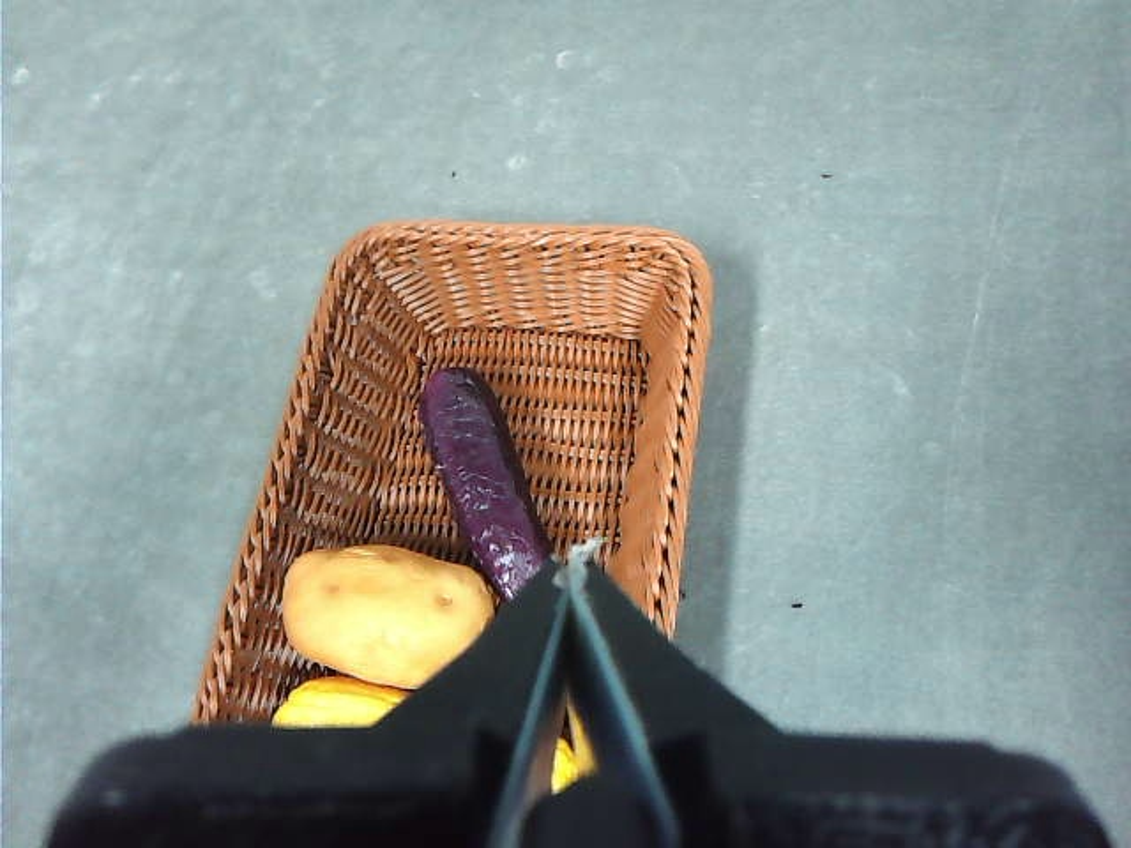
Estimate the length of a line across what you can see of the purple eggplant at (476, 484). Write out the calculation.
True size ≈ 3.6 cm
Endpoints: (447, 495), (520, 468)
Size in pixels = √((520 − 447)² + (495 − 468)²) = 78 px
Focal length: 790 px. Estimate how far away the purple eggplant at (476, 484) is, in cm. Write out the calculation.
Depth = focal length × true size ÷ size in pixels = 790 × 3.6 ÷ 78 = 36.5 cm
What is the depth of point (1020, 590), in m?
0.358
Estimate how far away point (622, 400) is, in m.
0.416
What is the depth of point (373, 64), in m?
0.548
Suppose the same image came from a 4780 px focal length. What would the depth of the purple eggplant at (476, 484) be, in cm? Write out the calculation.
Depth = focal length × true size ÷ size in pixels = 4780 × 3.6 ÷ 78 = 220.6 cm
